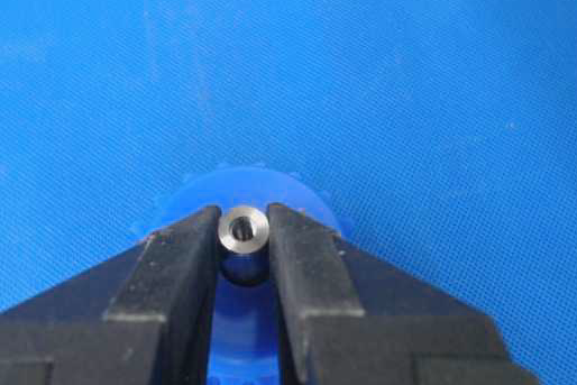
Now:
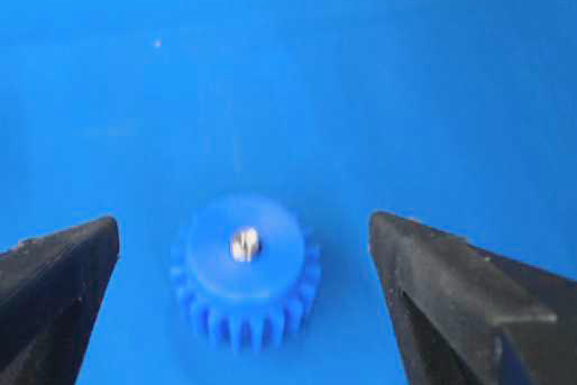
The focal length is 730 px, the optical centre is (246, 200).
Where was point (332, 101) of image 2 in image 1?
[339, 3]
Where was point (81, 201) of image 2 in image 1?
out of view
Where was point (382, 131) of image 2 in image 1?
[415, 49]
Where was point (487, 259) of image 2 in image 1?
on the gripper
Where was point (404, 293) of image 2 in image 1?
on the gripper
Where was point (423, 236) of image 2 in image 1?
on the gripper
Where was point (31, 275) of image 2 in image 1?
on the gripper
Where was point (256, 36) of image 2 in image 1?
out of view
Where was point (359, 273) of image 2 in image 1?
hidden
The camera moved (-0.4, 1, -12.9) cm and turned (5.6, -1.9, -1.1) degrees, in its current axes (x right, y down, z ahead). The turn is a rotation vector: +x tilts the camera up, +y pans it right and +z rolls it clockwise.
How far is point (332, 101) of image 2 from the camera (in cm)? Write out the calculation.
In image 1: (339, 3)
Lens distortion: small
Without the rotation = (339, 3) rotated by (-5.6, 1.9, 1.1) degrees = (365, 79)
Disparity in x = 365 - 332 = 33 px
Pixels from centre = 365 - 246 = 119 px
Depth = (focal length * move right - pixels from centre * move ahead) / disparity = (730 * (-0.4) - 119 * (-12.9)) / 33 = (-292 - (-1535.1)) / 33 = 1243.1 / 33 = 37.7 cm
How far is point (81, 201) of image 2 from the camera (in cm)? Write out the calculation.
In image 1: out of view, so can't triangulate
Estimated depth: about 35.2 cm
